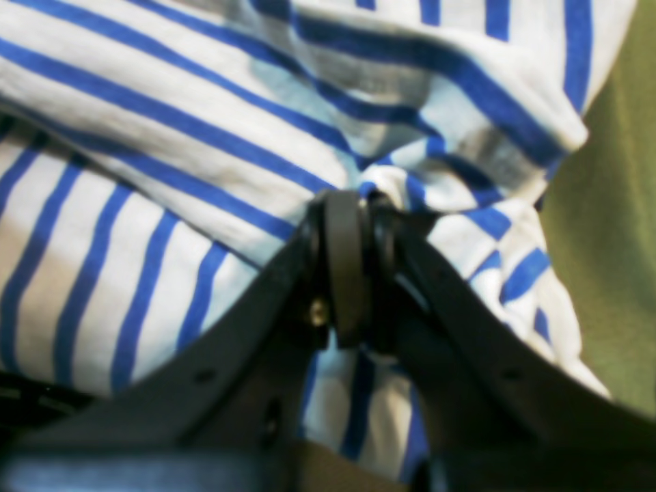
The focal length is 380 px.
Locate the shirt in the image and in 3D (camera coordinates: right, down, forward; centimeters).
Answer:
[94, 240], at (-7.9, -0.2, 13.4)

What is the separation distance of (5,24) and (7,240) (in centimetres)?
7.1

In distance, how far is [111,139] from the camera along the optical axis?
0.131m

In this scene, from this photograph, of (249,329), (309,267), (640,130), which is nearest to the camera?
(249,329)

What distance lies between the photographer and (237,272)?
13.0 centimetres

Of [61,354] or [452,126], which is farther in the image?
[61,354]

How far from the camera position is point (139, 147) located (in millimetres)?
131

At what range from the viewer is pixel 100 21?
0.131 metres

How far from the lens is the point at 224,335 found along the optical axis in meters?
0.069

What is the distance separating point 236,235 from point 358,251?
1.83 inches

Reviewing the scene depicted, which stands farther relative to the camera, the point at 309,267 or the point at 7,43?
the point at 7,43

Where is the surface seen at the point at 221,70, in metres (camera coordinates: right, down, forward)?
(-0.034, -0.057, 0.125)

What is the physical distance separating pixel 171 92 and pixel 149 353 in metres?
0.086

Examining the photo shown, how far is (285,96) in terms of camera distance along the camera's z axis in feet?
0.400

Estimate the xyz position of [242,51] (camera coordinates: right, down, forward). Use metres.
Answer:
(-0.027, -0.063, 0.124)

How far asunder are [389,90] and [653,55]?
9.8 centimetres

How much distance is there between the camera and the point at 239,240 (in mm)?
122

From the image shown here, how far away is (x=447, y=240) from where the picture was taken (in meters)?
0.102
